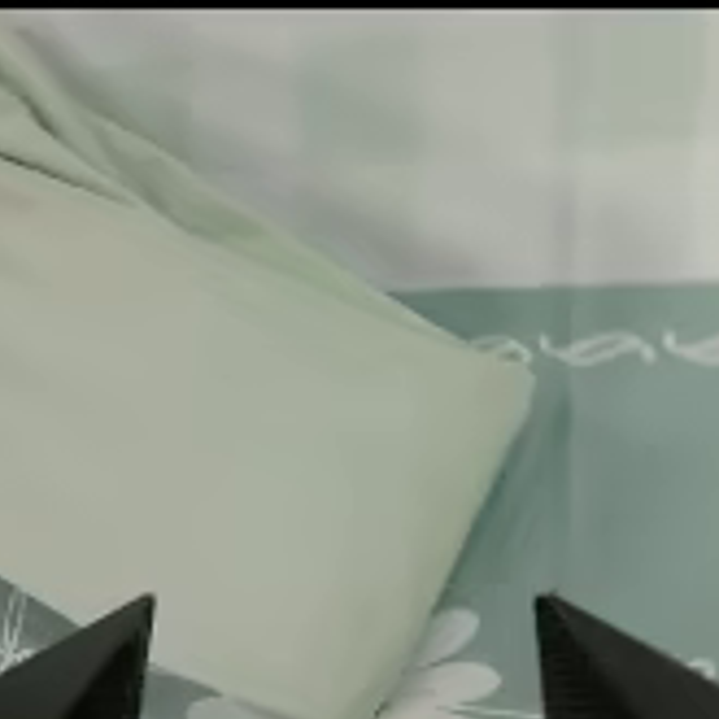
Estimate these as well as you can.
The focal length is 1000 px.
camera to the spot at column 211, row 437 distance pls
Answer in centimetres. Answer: 35.0 centimetres.
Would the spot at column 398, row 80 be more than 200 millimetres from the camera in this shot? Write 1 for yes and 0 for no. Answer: 1
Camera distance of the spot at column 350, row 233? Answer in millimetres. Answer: 334 millimetres.
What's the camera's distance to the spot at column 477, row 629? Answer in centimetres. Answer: 31.5 centimetres.
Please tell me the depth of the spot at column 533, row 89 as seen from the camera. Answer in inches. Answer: 12.1 inches.
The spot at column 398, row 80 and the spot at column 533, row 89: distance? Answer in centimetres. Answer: 4.4 centimetres.
